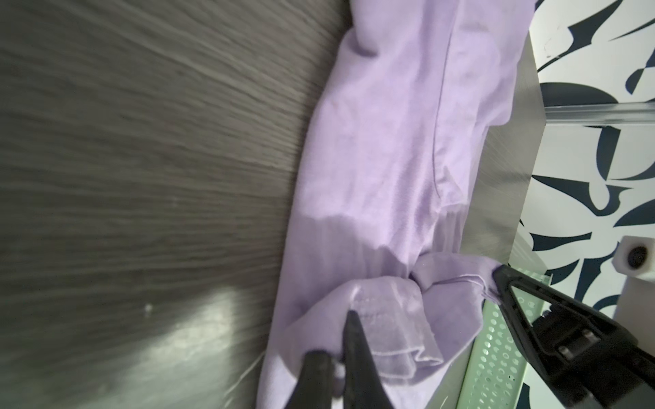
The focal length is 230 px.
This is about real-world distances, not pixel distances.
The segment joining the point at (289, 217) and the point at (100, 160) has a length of 2.5 inches.
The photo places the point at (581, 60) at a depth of 15.8 inches.
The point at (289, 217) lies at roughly 4.1 inches from the camera.
